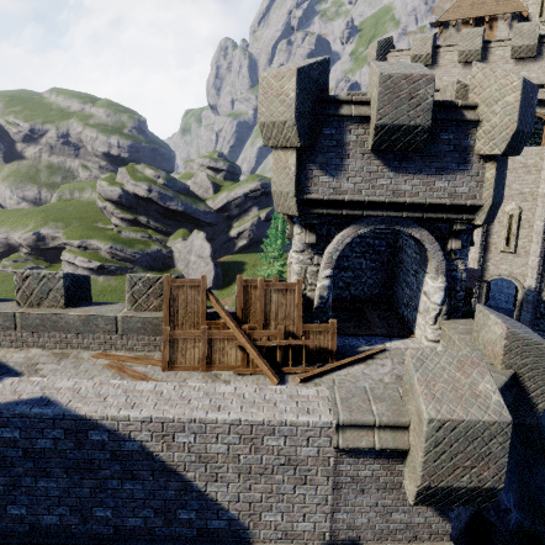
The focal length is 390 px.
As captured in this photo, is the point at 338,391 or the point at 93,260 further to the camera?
the point at 93,260

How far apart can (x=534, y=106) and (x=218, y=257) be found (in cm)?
6277

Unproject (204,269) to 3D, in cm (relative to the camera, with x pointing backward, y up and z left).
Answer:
(-6040, 78, 1014)

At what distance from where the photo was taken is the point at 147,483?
747 cm

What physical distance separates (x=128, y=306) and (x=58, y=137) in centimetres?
8415

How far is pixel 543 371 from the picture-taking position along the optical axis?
8.49m

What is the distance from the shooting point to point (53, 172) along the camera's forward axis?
261 ft

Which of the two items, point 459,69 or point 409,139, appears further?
point 459,69

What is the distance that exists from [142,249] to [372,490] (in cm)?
5772

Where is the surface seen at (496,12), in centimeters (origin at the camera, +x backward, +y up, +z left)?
(-2951, 2159, -1862)

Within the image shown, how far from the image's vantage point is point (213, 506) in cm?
753

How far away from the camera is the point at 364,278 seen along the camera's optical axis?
1519 centimetres

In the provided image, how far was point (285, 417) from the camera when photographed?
7.01 m

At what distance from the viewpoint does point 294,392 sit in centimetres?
769

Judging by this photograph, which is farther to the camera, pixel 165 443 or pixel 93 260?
pixel 93 260

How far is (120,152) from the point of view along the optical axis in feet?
261

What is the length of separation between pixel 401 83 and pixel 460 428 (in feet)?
23.7

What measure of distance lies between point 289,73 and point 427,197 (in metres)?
4.68

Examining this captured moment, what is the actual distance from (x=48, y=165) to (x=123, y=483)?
3448 inches

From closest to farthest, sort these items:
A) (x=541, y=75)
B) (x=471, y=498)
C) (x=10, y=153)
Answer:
1. (x=471, y=498)
2. (x=541, y=75)
3. (x=10, y=153)

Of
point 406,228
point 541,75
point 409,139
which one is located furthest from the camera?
point 541,75

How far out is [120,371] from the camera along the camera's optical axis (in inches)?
403

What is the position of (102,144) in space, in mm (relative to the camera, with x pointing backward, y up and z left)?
(-79173, 26022, 33984)
